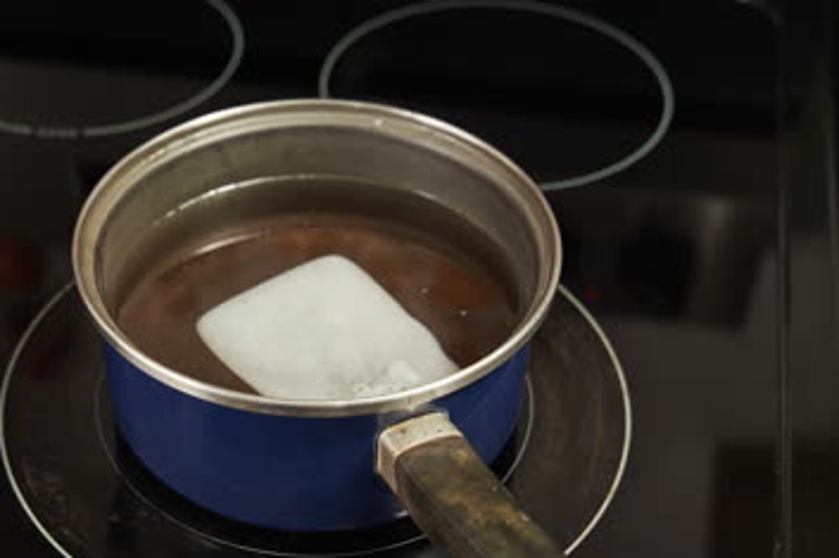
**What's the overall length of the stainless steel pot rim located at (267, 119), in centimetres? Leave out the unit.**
16.6

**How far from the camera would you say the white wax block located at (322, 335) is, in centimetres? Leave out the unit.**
71.5

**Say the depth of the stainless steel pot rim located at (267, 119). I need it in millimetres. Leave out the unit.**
741

